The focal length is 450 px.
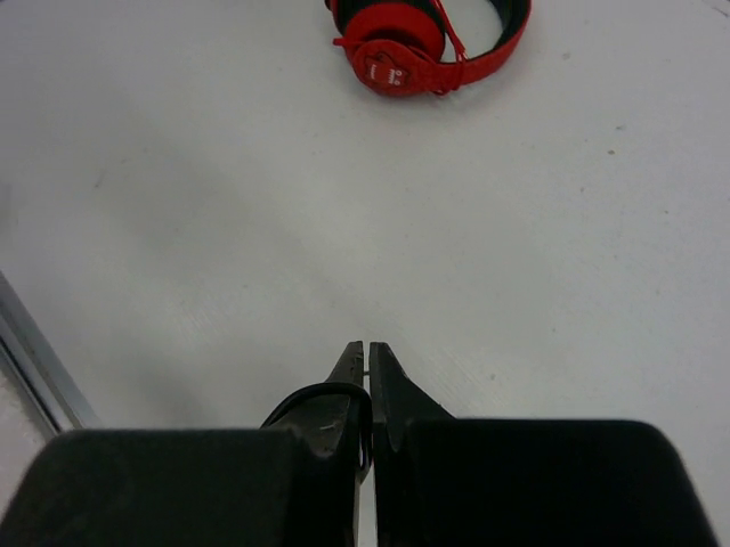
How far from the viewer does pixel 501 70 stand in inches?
16.78

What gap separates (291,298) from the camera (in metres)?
0.383

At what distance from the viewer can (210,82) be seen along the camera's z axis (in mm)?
442

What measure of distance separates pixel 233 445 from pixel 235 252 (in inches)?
14.99

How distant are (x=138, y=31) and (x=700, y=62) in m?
0.557

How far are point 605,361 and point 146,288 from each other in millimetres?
390

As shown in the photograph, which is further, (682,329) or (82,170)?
(82,170)

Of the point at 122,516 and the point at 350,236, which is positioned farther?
the point at 350,236

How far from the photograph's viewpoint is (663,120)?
1.326 ft

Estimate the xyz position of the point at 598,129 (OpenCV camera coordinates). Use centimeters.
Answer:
(20.8, -13.4, 40.6)

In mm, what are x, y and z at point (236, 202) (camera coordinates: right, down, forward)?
(-122, -68, 408)

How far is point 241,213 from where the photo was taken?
405 millimetres

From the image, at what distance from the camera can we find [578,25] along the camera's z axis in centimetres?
43.5

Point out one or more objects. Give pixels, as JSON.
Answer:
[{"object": "thin black cable", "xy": [331, 389]}]

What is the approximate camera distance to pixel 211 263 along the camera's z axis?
0.395 meters

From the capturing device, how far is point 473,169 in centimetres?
40.2

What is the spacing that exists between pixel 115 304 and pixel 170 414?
110 mm

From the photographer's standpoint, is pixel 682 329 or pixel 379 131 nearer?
pixel 682 329
